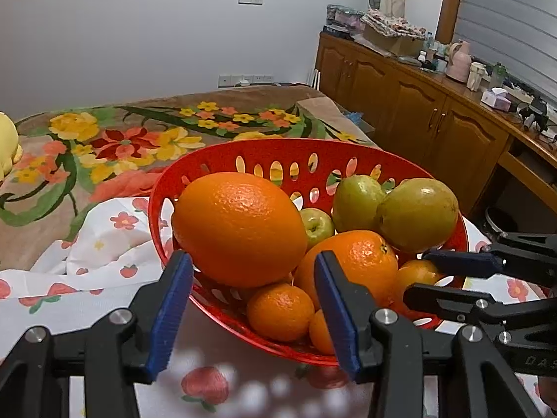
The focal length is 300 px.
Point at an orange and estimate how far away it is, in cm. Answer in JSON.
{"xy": [242, 231], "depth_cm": 17.7}
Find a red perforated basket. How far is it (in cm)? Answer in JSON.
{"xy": [316, 157], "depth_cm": 32.0}
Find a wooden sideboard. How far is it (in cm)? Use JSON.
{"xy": [425, 118], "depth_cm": 138.1}
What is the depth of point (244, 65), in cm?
202.6
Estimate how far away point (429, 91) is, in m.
1.32
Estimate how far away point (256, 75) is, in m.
2.10
